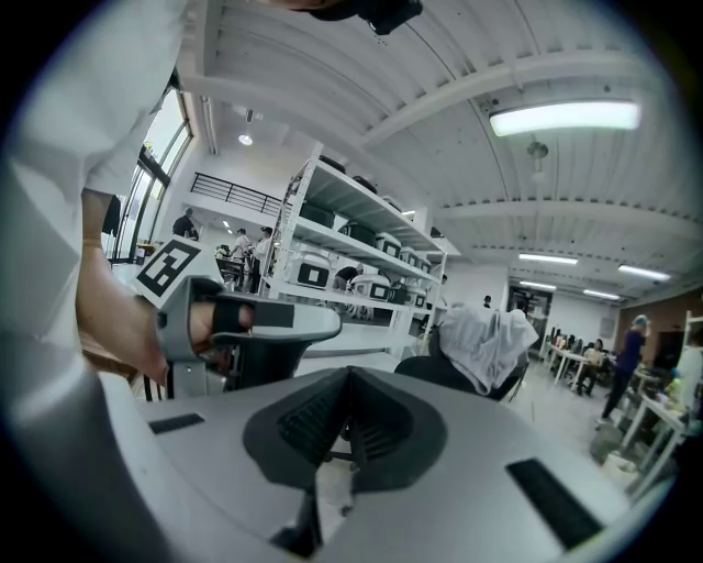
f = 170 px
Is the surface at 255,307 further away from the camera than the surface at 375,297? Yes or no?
No.

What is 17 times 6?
17 times 6 is 102.

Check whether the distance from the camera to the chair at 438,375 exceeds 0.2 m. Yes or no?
Yes.

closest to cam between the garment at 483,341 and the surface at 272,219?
The garment at 483,341.

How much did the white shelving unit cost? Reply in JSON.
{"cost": null, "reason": "The price can't be told from the photo"}

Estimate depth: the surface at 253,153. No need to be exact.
~4.8 m.

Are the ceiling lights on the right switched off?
No, they're lit.

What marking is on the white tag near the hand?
A black-and-white square fiducial pattern

